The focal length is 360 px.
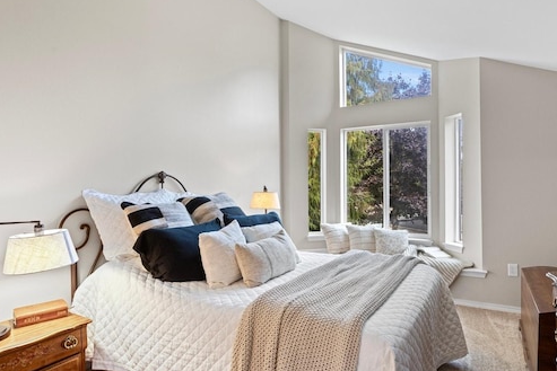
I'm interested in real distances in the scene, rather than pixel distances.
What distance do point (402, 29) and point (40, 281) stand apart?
3.69 metres

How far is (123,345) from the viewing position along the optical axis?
2212mm

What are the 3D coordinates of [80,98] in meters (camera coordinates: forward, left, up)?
(2.56, 1.39, 0.61)

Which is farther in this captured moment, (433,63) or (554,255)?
(433,63)

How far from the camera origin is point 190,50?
345 cm

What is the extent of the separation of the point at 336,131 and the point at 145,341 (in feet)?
12.0

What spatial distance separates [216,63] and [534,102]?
3.16 meters

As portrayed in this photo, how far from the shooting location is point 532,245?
3458mm

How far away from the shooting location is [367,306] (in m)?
1.73

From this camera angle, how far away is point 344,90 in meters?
5.04

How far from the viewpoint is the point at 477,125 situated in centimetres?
369

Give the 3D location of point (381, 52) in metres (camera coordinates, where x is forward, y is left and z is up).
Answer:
(4.70, -1.36, 1.75)

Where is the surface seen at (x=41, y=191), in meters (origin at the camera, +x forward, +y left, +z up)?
(2.33, 1.52, -0.04)

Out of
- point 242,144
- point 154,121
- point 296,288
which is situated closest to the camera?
point 296,288

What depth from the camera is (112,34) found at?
2771 mm

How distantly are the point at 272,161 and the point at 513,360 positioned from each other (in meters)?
3.09

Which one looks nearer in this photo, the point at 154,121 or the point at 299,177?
the point at 154,121

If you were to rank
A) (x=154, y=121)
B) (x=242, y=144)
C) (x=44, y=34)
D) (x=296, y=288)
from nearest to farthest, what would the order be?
(x=296, y=288)
(x=44, y=34)
(x=154, y=121)
(x=242, y=144)

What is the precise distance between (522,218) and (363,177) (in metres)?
1.93

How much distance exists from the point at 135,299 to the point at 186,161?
150 cm

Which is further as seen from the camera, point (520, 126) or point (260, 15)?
point (260, 15)

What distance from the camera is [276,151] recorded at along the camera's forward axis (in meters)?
4.58

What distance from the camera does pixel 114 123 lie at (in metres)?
2.78
